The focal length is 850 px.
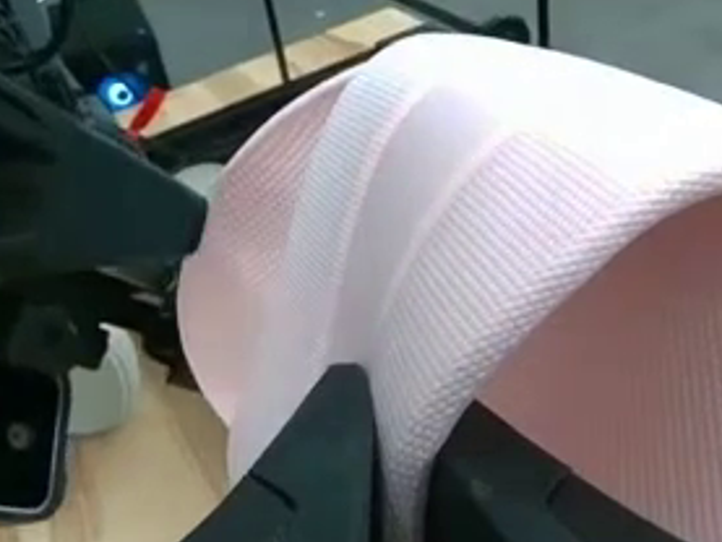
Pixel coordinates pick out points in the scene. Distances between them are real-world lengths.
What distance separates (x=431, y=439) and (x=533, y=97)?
4.8cm

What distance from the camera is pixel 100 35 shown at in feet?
6.413

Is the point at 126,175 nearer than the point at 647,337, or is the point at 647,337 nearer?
the point at 647,337

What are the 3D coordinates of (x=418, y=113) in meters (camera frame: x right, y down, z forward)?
(0.008, -0.023, 0.122)

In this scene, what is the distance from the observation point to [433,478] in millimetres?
81

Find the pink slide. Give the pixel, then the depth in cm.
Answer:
(389,353), 9.5 cm

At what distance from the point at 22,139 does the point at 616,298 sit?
123 millimetres

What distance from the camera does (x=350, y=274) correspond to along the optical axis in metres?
0.118

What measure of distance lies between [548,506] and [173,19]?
3603mm

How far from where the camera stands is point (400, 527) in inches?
3.38

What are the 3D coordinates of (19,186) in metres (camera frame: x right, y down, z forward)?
(-0.072, -0.018, 0.175)

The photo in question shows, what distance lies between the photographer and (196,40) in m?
3.212

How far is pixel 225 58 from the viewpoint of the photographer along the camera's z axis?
9.954ft

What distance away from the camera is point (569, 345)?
0.138 metres

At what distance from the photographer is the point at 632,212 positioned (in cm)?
8.1

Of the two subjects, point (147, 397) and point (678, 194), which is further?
point (147, 397)

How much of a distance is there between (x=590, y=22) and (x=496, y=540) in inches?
112.88

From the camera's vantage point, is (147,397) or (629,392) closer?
(629,392)
